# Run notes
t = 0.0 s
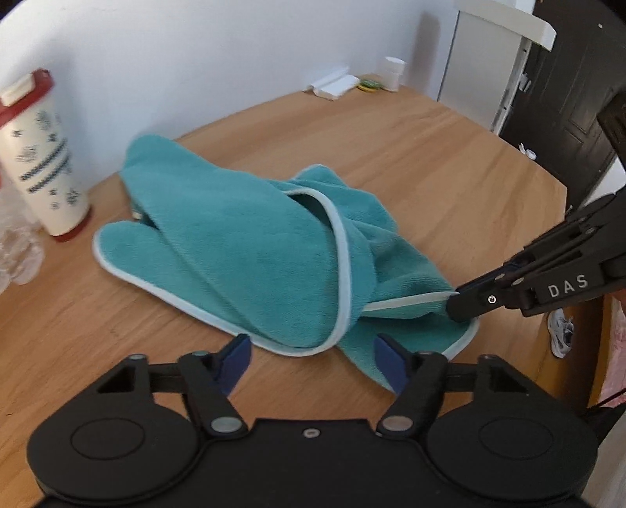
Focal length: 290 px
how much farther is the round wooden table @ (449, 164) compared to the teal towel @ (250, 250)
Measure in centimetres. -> 16.0 cm
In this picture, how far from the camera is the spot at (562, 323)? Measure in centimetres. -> 97.0 cm
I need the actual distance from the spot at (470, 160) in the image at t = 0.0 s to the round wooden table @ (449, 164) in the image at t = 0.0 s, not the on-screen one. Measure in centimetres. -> 5.0 cm
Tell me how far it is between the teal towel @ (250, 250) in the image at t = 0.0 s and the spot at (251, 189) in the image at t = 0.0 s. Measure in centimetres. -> 6.0 cm
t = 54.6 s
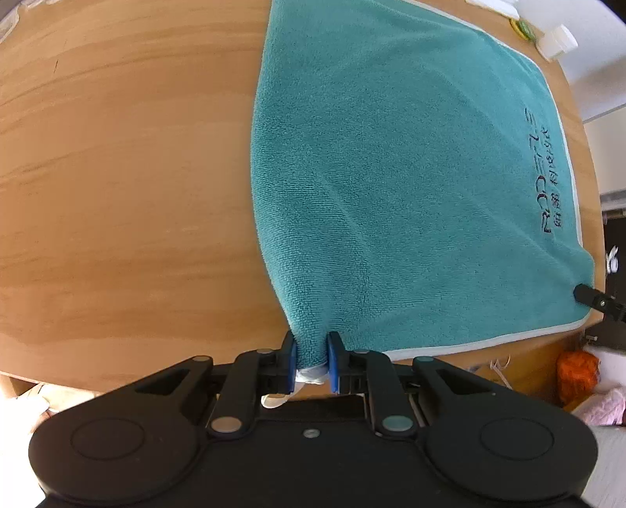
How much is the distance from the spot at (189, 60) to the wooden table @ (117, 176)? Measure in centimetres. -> 9.2 cm
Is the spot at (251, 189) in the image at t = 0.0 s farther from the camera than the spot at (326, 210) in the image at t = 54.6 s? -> yes
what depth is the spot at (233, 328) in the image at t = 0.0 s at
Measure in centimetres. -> 20.8 cm
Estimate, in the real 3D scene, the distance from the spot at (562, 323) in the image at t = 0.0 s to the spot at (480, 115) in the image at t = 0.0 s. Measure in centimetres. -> 102.5 cm
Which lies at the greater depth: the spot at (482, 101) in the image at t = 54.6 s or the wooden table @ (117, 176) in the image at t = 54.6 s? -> the spot at (482, 101) in the image at t = 54.6 s
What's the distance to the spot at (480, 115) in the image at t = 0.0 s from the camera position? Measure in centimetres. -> 58.7 cm
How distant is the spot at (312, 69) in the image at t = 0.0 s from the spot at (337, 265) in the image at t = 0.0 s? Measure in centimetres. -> 44.3 cm
